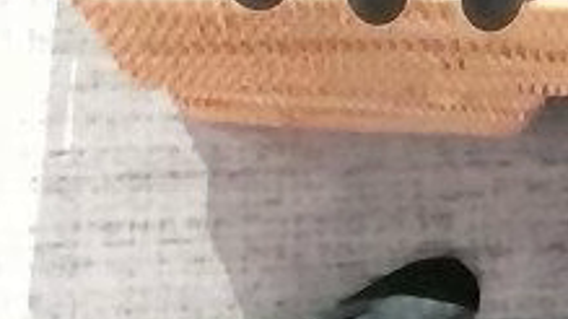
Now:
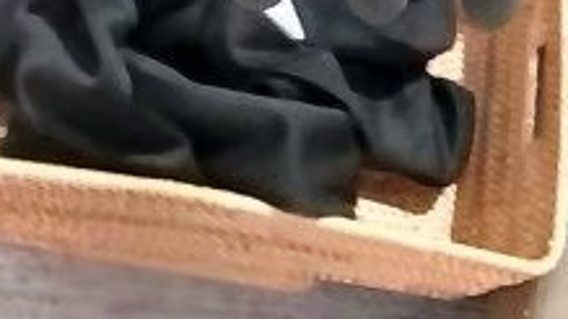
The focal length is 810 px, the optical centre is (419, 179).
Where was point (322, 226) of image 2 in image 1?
[537, 10]
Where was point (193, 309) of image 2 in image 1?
[415, 163]
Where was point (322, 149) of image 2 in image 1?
out of view
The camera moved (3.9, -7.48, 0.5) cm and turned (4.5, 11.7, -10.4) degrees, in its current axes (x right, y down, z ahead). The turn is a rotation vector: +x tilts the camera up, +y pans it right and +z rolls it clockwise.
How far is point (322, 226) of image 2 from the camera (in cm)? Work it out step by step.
Same point in image 1: (537, 10)
Lens distortion: small
With the camera's turn undone = (537, 10) rotated by (-4.5, -11.7, 10.4) degrees = (393, 86)
Shift in y = 86 − 226 = -140 px
Pixels from centre = 86 − 179 = -93 px
Depth = (focal length × move down − pixels from centre × move ahead) ÷ shift = (810 × (-7.48) − (-93) × 0.5) ÷ (-140) = (-6058.8 − (-46.5)) ÷ (-140) = -6012.3 ÷ (-140) = 42.9 cm
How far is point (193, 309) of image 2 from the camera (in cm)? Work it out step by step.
Same point in image 1: (415, 163)
Lens distortion: small
With the camera's turn undone = (415, 163) rotated by (-4.5, -11.7, 10.4) degrees = (245, 211)
Shift in y = 211 − 309 = -98 px
Pixels from centre = 211 − 179 = 32 px
Depth = (focal length × move down − pixels from centre × move ahead) ÷ shift = (810 × (-7.48) − 32 × 0.5) ÷ (-98) = (-6058.8 − 16) ÷ (-98) = -6074.8 ÷ (-98) = 62.0 cm
